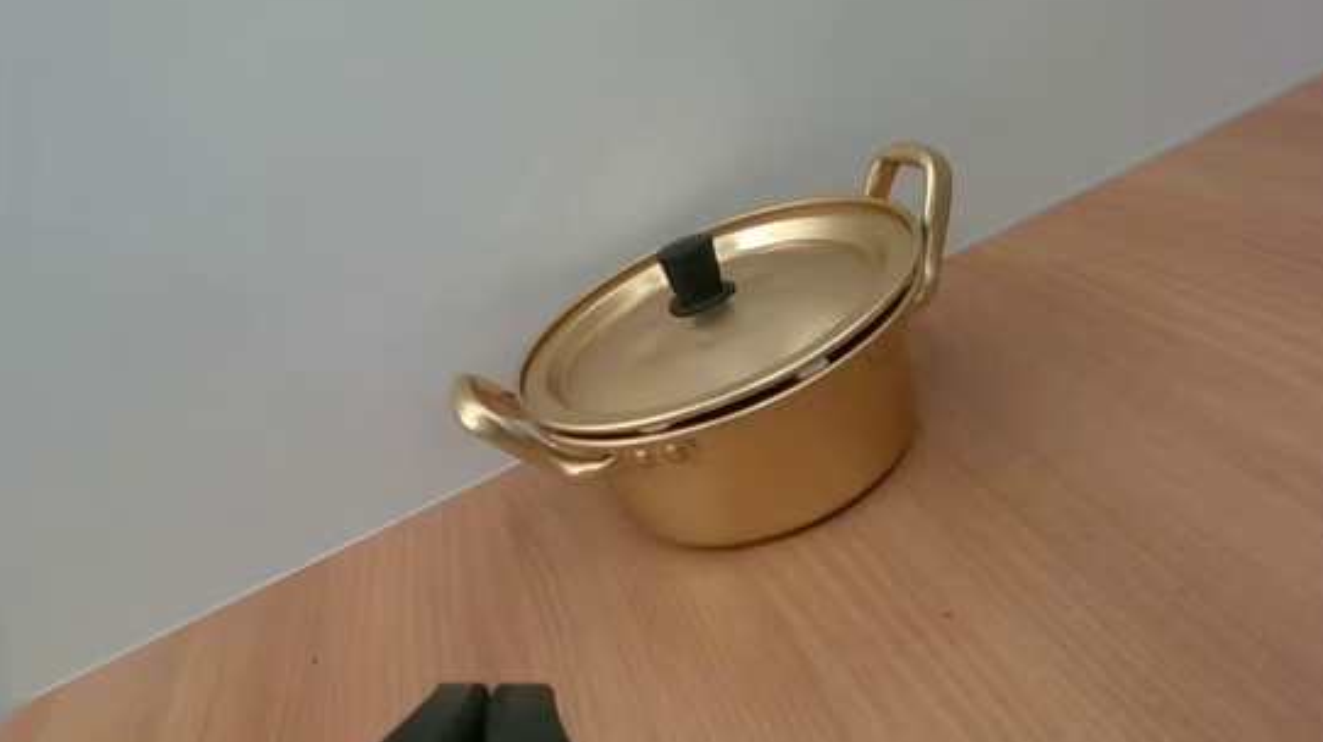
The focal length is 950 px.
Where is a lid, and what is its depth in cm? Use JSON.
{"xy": [743, 306], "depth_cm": 36.0}
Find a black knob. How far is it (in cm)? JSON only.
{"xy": [689, 262], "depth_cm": 36.4}
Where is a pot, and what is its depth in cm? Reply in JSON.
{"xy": [728, 379], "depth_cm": 32.4}
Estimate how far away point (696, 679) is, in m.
0.324
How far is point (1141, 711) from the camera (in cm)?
24.4
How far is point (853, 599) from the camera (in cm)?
32.2
